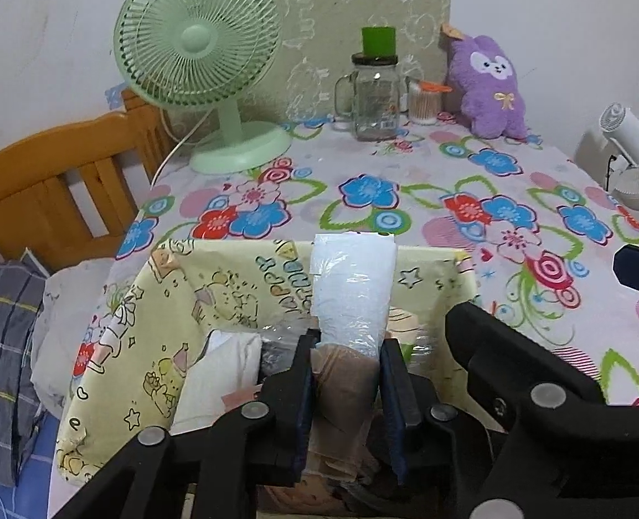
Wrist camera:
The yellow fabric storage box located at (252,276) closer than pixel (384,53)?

yes

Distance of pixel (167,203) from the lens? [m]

about 0.448 meters

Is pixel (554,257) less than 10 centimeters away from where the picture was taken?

no

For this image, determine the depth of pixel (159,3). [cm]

about 28.2 centimeters

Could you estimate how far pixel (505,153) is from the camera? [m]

about 0.484 meters

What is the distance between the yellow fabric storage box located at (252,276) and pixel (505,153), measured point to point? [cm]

about 48.0 centimeters

